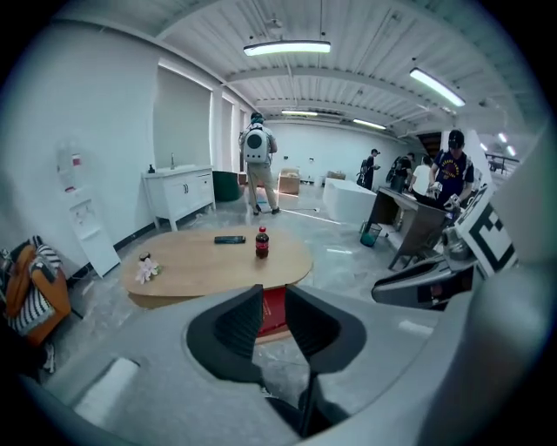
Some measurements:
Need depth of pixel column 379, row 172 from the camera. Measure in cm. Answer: Depth: 466.2 cm.
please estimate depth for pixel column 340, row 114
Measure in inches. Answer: I'd say 145.0 in.
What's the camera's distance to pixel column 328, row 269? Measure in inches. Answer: About 45.9 in from the camera.
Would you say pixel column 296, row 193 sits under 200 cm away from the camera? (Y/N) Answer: N
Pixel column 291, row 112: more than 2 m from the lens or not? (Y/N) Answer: Y
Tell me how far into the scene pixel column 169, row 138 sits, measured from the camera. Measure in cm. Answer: It's roughly 150.1 cm from the lens.
